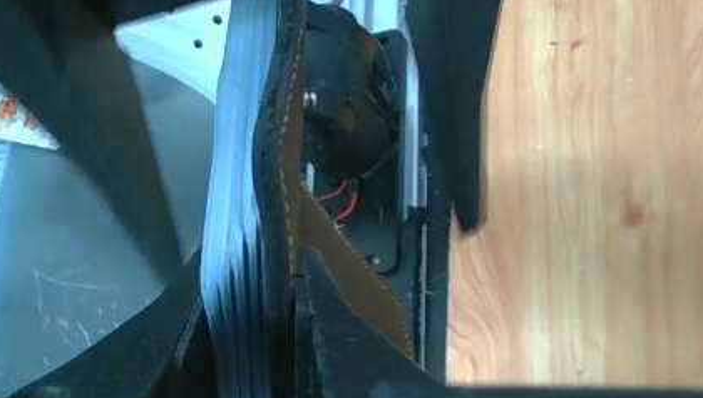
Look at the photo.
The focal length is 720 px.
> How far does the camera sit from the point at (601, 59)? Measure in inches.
roughly 19.6 inches
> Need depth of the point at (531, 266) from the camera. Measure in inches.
roughly 18.4 inches
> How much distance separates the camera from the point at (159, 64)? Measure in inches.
roughly 16.8 inches
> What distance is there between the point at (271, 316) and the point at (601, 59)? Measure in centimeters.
roughly 44.5 centimeters
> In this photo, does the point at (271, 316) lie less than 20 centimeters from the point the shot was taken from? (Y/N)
Y
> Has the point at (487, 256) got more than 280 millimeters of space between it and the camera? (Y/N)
Y
